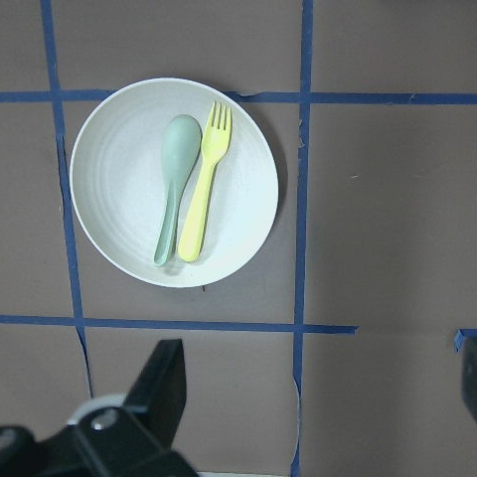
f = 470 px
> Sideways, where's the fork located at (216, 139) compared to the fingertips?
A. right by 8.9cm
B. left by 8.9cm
B. left by 8.9cm
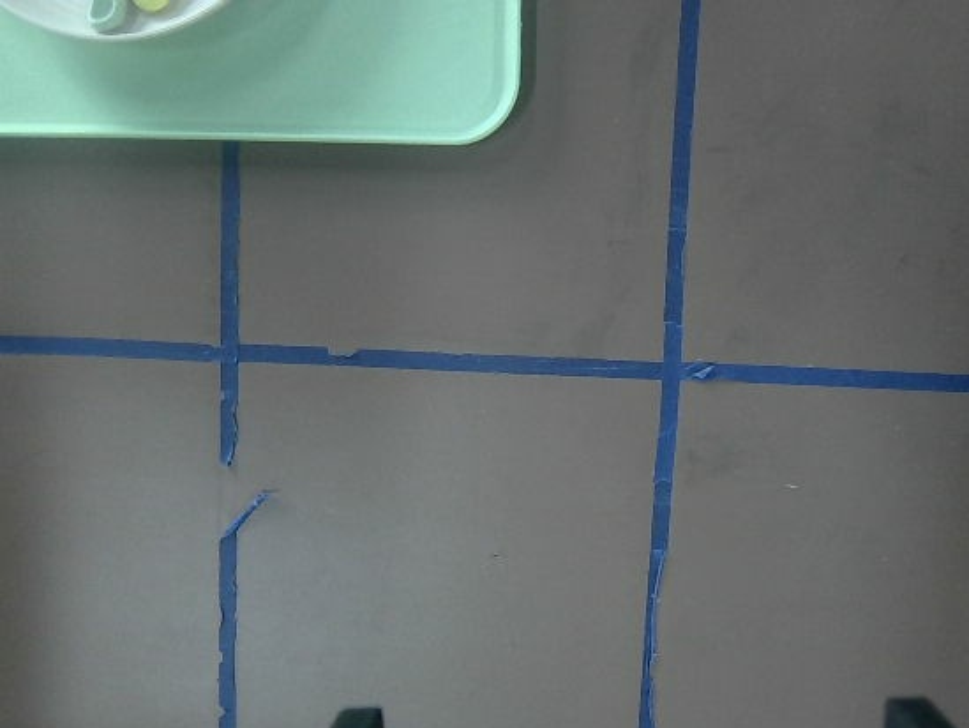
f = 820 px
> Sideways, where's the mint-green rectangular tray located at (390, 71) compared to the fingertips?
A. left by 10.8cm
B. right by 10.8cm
A. left by 10.8cm
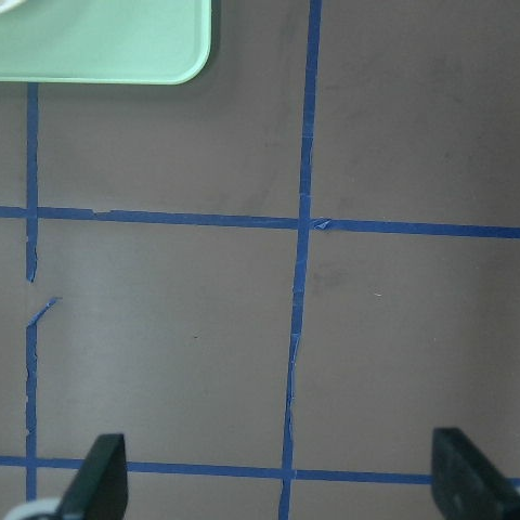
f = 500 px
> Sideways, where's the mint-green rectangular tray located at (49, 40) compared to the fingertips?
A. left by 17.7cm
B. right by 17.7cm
A. left by 17.7cm
